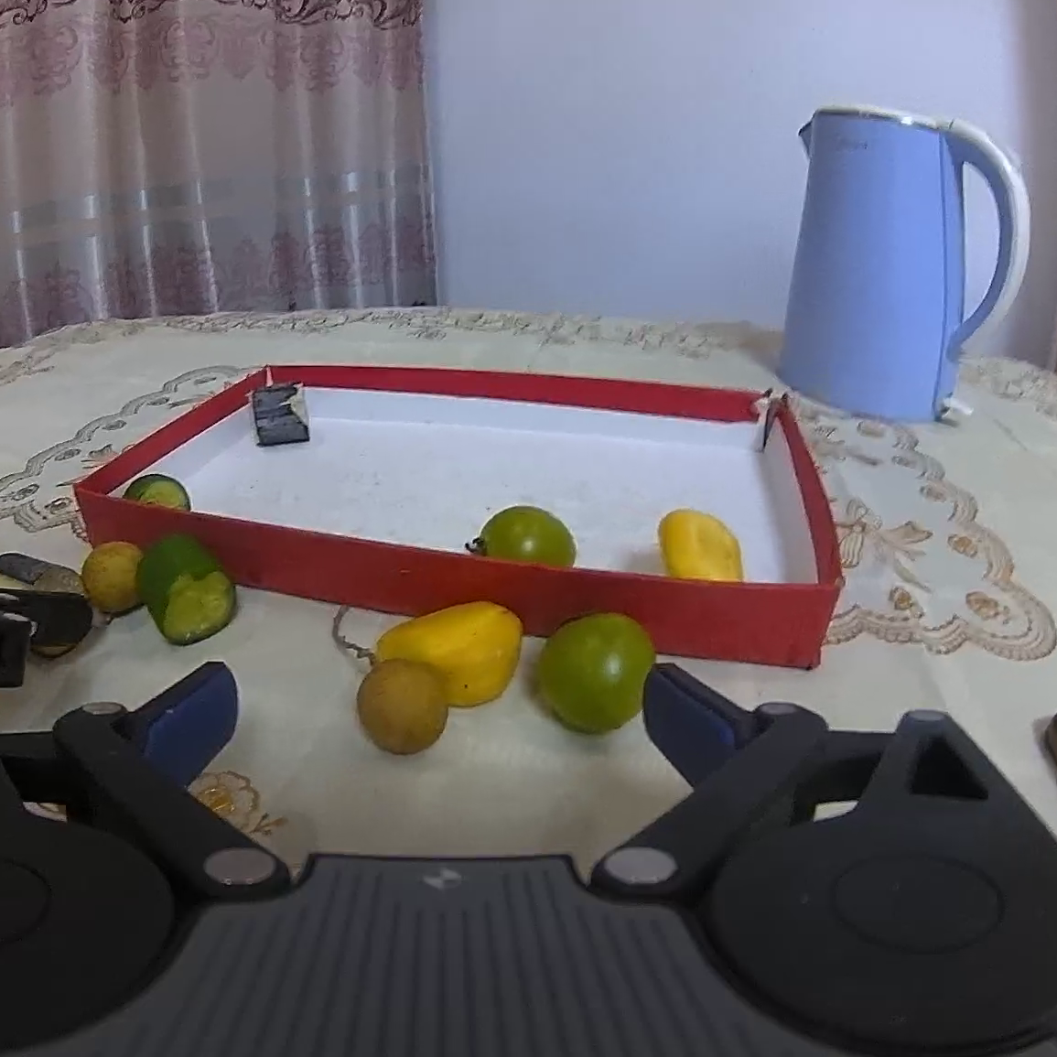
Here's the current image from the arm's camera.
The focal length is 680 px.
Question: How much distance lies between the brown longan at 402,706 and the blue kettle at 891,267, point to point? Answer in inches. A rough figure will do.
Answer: 18 in.

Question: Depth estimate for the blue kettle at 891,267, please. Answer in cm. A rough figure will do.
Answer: 38 cm.

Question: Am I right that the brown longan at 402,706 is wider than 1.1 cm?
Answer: Yes.

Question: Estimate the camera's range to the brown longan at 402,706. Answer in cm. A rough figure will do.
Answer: 18 cm.

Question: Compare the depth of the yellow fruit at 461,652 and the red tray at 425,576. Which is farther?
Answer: The red tray.

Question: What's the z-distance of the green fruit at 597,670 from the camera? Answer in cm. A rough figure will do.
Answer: 18 cm.

